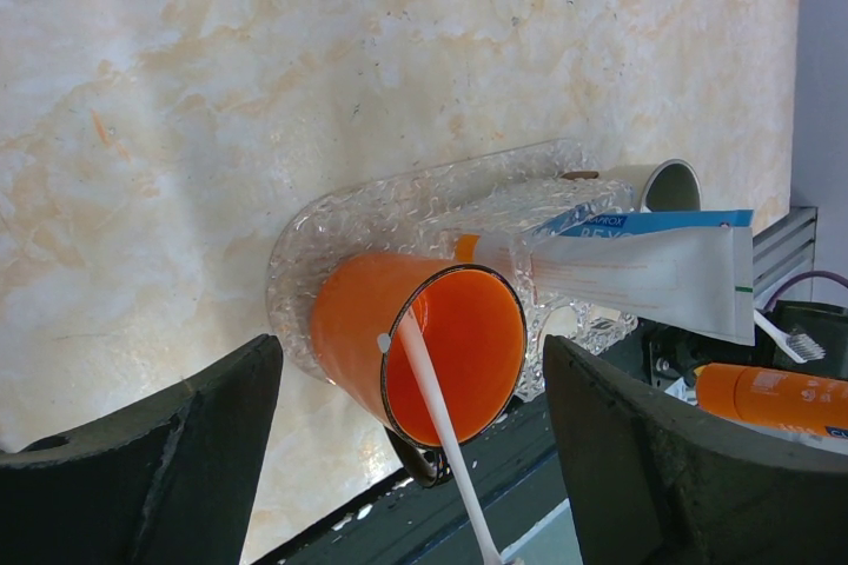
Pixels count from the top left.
Which side edge, left or right, would the orange tube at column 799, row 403 leave the frame through if it took the longest horizontal path out?
=> Left.
In a horizontally flipped copy of this photo, is the orange tube to the left or right of the orange mug?
=> Left.
Cropping slivers off the image's upper edge, which object is lost sooner, the orange mug or the orange tube?
=> The orange mug.
